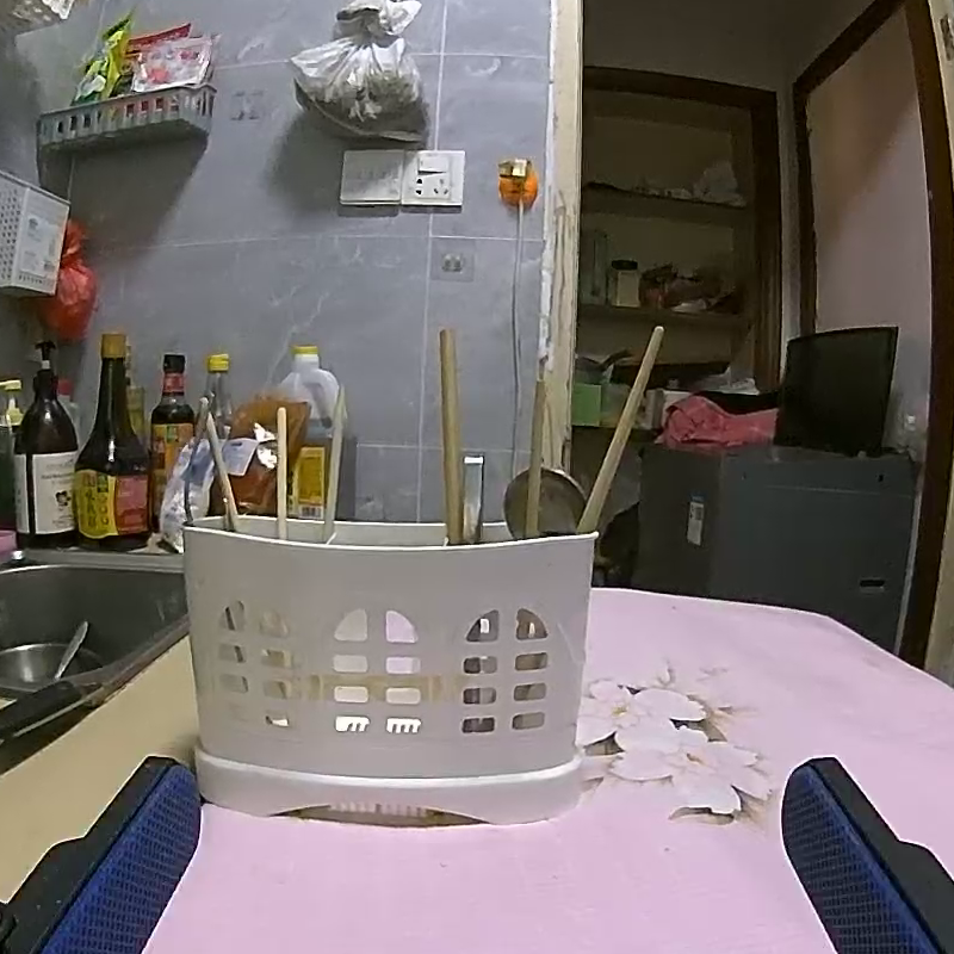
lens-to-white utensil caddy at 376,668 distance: 29.5 cm.
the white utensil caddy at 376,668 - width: 17.1 cm.
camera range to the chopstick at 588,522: 31.6 cm.
